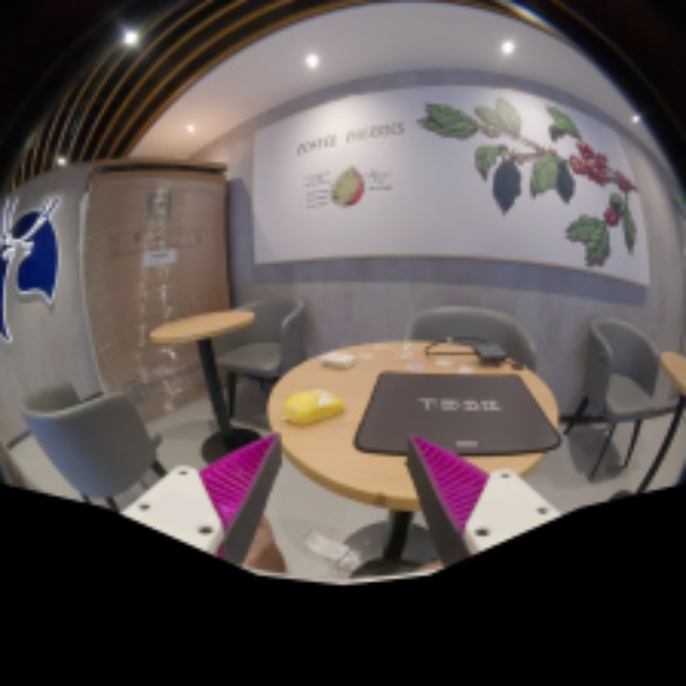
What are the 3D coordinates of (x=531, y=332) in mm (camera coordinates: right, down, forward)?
(1125, -58, 1317)

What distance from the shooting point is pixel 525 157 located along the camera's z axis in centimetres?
94.1

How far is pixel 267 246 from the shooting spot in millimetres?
1911

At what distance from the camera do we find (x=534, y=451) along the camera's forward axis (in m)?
0.267

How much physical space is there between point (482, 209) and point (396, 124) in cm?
74.2

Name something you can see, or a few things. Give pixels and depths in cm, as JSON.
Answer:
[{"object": "dark mat", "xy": [460, 411], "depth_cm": 38.4}, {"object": "round wooden table", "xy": [369, 384], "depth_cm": 51.3}]

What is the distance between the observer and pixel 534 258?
1.160m

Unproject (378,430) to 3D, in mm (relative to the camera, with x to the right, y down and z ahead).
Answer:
(49, 124, 361)

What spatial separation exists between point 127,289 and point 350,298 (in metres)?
1.572

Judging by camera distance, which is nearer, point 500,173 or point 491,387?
point 491,387

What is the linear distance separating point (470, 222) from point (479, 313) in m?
0.524

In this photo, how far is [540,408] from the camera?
0.350 metres

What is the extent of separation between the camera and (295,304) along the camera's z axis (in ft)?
6.303

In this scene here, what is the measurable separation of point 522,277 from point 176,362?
2.474 metres

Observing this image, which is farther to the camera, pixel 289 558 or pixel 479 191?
pixel 479 191

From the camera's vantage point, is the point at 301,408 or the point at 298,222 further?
the point at 298,222

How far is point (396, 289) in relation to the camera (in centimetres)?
161.5

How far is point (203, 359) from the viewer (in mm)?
1265
